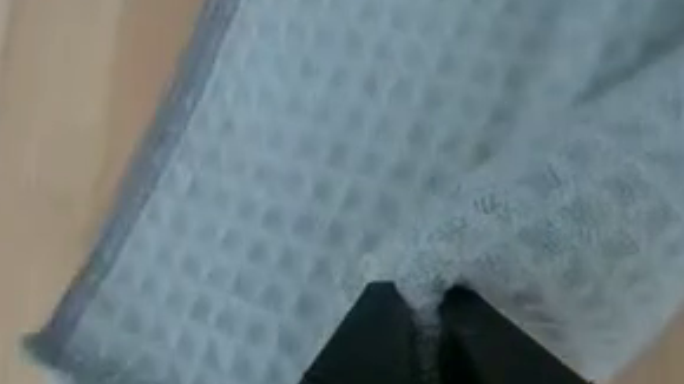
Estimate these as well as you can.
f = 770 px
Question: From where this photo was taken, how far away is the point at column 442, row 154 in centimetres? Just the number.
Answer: 15.3

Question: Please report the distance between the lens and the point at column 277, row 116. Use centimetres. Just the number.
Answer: 16.4

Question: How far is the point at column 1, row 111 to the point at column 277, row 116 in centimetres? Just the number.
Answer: 7.2

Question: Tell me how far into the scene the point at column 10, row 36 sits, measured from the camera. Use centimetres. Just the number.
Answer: 18.9

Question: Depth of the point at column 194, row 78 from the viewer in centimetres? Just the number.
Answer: 17.2

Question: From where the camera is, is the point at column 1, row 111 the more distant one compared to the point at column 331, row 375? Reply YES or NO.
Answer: YES

